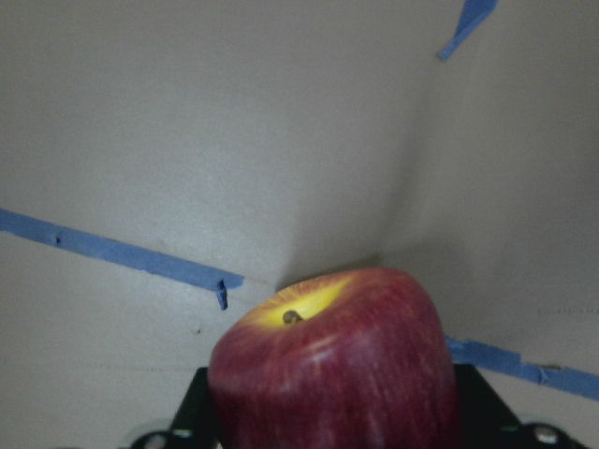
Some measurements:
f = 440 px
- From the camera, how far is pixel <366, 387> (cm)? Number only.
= 10
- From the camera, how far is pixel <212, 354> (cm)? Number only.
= 13
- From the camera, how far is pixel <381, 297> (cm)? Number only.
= 12
